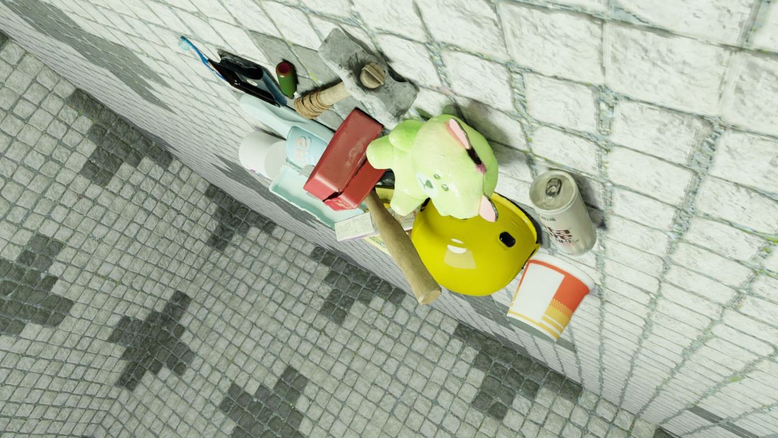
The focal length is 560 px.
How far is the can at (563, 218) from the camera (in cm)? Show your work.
Edge pixels: (545, 171), (581, 255)
Physical span ≈ 11.0 cm
Span in the image = √((581 - 545)² + (255 - 171)²) = 91 px
Depth = focal length · physical span / span in the image = 560 · 11.0 / 91 = 67.7 cm
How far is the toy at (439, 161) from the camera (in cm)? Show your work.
Edge pixels: (368, 161), (497, 161)
Physical span ≈ 16.0 cm
Span in the image = 497 - 368 = 129 px
Depth = focal length · physical span / span in the image = 560 · 16.0 / 129 = 69.5 cm
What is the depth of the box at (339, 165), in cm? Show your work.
Edge pixels: (380, 123), (324, 203)
Physical span ≈ 15.0 cm
Span in the image = √((380 - 324)² + (203 - 123)²) = 98 px
Depth = focal length · physical span / span in the image = 560 · 15.0 / 98 = 85.7 cm
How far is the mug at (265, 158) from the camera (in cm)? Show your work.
Edge pixels: (241, 142), (285, 163)
Physical span ≈ 11.0 cm
Span in the image = √((285 - 241)² + (163 - 142)²) = 49 px
Depth = focal length · physical span / span in the image = 560 · 11.0 / 49 = 125.7 cm
